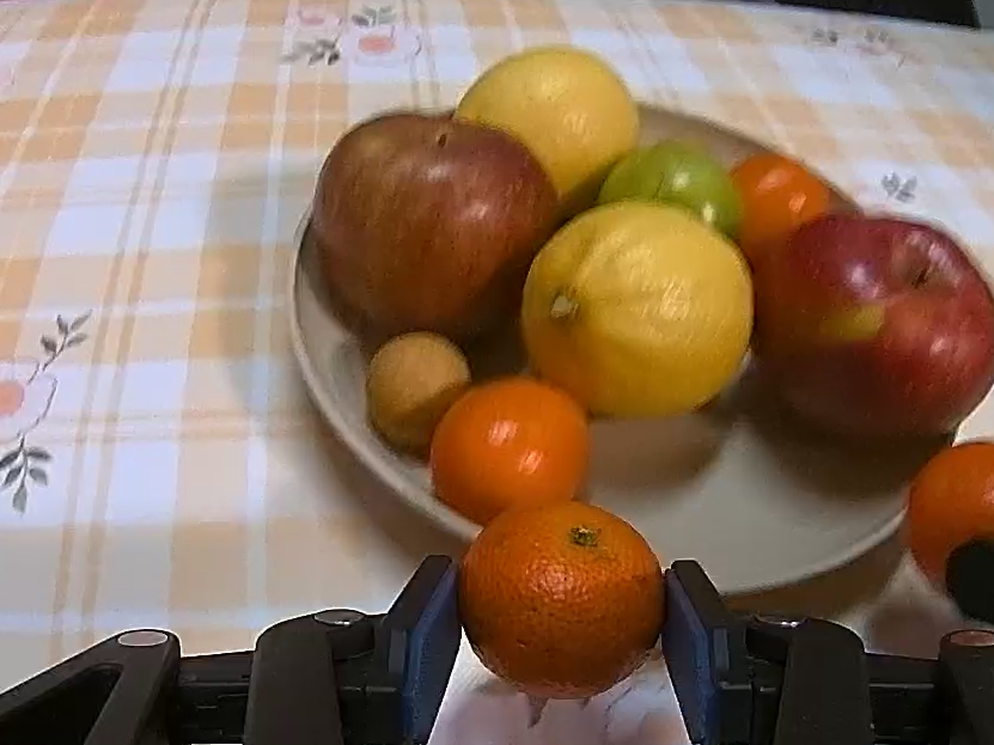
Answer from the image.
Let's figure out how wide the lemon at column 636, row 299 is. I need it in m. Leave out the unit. 0.056
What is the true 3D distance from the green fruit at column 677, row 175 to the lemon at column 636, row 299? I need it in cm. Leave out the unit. 7.1
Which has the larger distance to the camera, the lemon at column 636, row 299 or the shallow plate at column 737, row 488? shallow plate
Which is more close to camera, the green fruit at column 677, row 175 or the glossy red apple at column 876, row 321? glossy red apple
